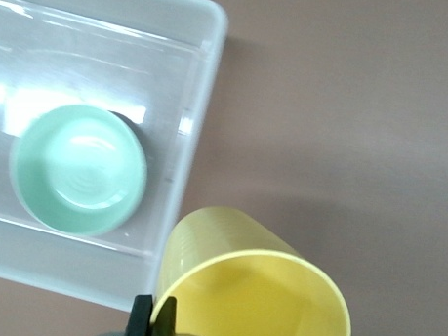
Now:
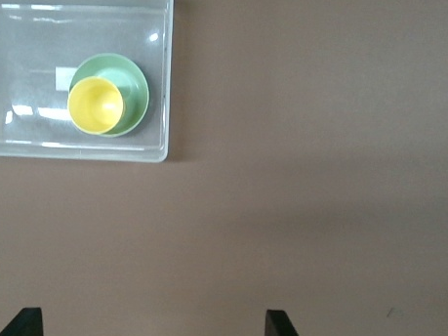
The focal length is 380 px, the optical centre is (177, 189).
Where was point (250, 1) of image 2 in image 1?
[334, 65]
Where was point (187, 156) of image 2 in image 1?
hidden
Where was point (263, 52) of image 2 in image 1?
[335, 147]
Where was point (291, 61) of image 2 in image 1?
[375, 170]
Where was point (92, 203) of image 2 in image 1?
[25, 310]
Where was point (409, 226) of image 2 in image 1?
out of view
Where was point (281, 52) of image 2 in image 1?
[363, 154]
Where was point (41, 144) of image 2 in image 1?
out of view
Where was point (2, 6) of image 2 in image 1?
out of view
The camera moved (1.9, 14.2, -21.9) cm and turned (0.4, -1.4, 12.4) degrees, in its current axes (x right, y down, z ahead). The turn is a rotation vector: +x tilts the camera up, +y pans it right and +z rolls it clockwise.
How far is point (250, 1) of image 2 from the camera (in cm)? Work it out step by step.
Match in image 1: (334, 65)
Lens distortion: small
Corrected for the turn = (334, 65) rotated by (-0.4, 1.4, -12.4) degrees = (314, 35)
Shift in x = 314 − 250 = 64 px
Pixels from centre = 314 − 177 = 137 px
Depth = (focal length × move right − pixels from centre × move ahead) / shift = (380 × 1.9 − 137 × (-21.9)) / 64 = (722 − (-3000.3)) / 64 = 3722.3 / 64 = 58.2 cm
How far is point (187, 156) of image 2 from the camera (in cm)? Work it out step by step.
Match in image 1: hidden, so can't triangulate
Depth ≈ 61.3 cm
